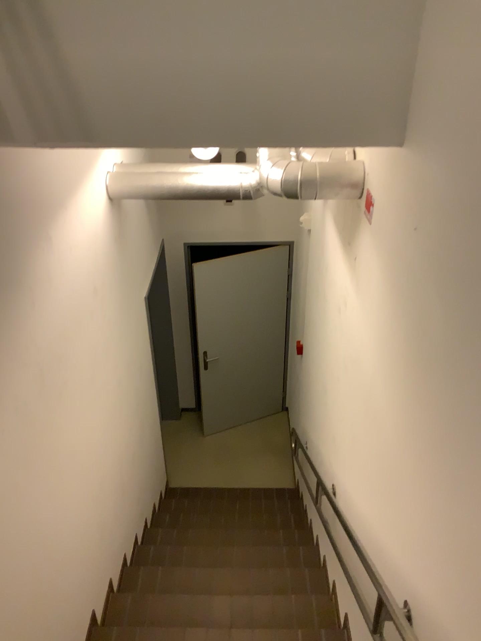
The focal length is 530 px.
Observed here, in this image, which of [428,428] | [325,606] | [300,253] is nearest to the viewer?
[428,428]

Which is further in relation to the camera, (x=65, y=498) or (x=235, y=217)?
(x=235, y=217)

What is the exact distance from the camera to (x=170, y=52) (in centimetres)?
141

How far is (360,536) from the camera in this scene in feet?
7.01

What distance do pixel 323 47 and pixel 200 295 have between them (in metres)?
3.35

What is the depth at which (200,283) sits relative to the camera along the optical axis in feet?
15.1

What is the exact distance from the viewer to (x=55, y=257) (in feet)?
6.63

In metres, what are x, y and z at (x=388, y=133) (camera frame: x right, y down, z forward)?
(0.43, -0.52, 1.52)

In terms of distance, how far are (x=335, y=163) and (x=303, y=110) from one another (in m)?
0.61

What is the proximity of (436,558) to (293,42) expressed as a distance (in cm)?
135

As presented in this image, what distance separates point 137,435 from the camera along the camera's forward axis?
3533 millimetres

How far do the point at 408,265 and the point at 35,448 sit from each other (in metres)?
1.36

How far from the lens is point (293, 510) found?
4.16 meters

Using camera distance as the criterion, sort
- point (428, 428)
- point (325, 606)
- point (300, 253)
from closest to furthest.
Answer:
point (428, 428)
point (325, 606)
point (300, 253)

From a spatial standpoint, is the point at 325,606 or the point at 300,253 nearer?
the point at 325,606

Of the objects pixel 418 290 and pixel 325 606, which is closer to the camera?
pixel 418 290

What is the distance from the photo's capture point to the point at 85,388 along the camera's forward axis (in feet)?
7.95

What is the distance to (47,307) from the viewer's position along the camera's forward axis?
1.94 metres

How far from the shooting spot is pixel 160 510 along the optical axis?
411 cm

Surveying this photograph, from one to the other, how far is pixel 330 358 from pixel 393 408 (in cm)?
123

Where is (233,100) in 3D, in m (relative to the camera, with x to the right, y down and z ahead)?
(-0.02, -0.59, 1.48)

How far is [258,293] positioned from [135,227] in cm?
168

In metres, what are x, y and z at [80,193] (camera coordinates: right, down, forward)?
(-0.70, -0.53, 2.35)
